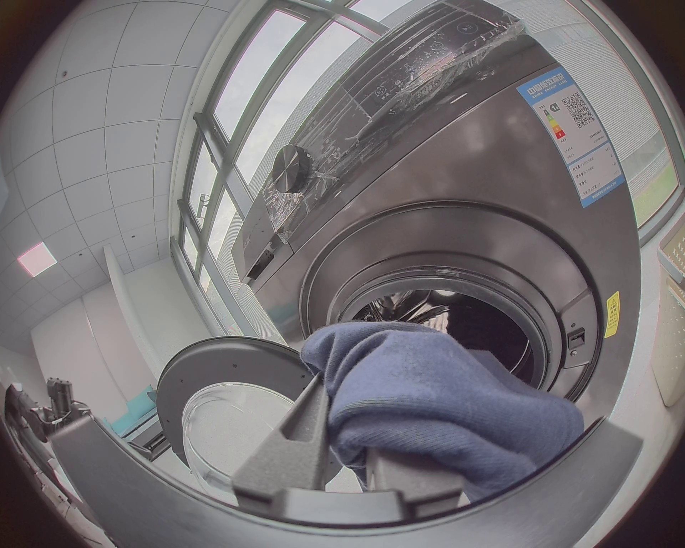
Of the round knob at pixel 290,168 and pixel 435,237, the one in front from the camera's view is pixel 435,237.
